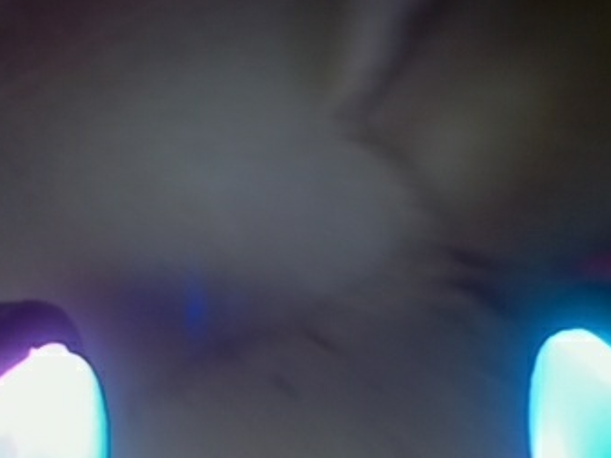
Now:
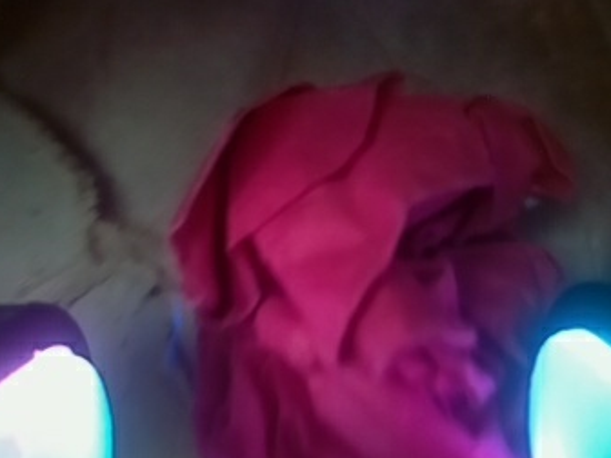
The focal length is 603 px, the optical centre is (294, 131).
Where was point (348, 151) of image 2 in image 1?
moved
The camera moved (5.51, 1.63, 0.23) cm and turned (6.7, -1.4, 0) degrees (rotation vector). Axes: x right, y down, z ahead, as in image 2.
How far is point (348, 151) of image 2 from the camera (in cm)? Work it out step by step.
In image 1: it moved, so can't triangulate
Depth ≈ 6.0 cm
